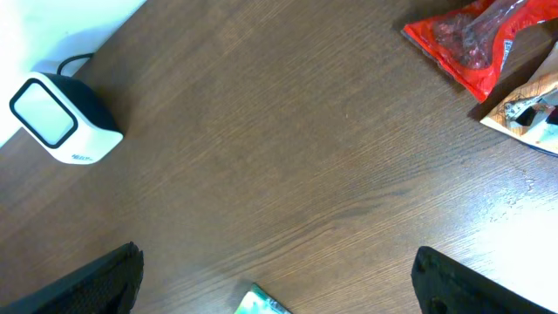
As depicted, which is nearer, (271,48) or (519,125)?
(519,125)

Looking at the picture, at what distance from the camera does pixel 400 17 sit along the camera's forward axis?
12.81 inches

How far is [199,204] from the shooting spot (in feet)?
1.382

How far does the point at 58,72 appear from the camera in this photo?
1.471 feet

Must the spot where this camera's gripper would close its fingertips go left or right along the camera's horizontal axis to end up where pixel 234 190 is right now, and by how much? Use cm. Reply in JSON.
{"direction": "left", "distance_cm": 5.9}

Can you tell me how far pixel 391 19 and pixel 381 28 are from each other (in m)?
0.014

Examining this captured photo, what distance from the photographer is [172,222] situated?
438 millimetres

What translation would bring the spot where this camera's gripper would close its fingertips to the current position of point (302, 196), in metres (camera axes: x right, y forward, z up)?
(0.035, 0.279, -0.019)

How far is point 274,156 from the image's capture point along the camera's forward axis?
15.03 inches

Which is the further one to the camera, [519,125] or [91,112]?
[91,112]

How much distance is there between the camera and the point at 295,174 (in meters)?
0.375

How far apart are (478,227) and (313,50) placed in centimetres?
28.4

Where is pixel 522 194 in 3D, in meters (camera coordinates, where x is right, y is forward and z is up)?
(0.266, 0.303, -0.041)

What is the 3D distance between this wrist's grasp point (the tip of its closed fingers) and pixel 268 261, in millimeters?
320

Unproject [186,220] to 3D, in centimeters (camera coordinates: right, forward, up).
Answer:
(-13.7, 43.0, -9.8)

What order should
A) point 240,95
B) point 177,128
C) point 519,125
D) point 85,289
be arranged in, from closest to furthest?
point 85,289 < point 519,125 < point 240,95 < point 177,128

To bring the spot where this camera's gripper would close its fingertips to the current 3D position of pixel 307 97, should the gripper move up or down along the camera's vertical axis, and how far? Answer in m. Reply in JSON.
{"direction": "up", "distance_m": 0.110}

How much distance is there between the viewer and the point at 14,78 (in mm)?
426

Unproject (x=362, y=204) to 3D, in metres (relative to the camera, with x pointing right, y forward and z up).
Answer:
(0.107, 0.352, -0.060)

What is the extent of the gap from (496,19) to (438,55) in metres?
0.054

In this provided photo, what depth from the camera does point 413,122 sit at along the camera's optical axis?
1.079ft

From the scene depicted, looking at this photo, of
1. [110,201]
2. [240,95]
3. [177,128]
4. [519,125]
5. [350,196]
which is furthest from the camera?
[110,201]

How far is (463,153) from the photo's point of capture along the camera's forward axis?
0.316 metres

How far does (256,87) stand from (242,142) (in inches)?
3.04

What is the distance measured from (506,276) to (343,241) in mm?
178

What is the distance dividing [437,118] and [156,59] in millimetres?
396

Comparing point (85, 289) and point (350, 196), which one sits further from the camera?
point (350, 196)
